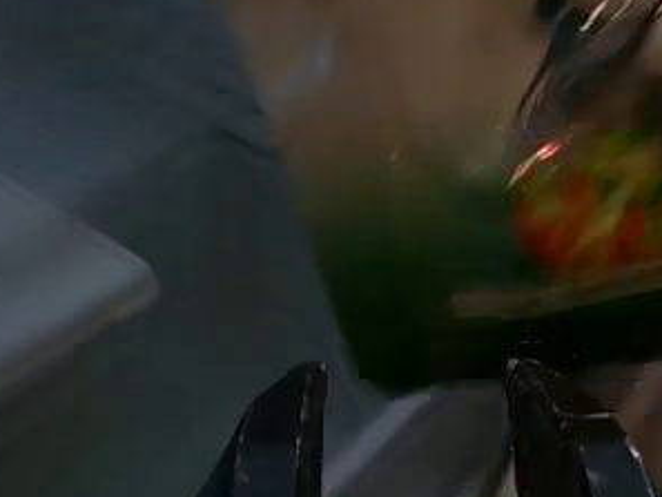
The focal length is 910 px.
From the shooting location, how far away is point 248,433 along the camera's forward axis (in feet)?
0.292

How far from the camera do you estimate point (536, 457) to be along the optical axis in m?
0.094

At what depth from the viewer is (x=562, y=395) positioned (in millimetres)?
96

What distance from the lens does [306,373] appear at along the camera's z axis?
102mm

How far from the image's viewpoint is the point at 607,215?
0.118 meters

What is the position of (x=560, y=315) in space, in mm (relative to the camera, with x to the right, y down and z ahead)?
(31, 9, 121)

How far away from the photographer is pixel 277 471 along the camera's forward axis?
83 mm

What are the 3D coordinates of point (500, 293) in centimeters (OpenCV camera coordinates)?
(2.3, 0.6, 12.2)

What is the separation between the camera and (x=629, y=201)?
0.385 feet

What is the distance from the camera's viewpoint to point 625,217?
4.64 inches

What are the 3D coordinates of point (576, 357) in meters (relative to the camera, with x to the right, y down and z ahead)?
(0.034, 0.015, 0.125)

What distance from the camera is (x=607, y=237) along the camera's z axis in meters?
0.119
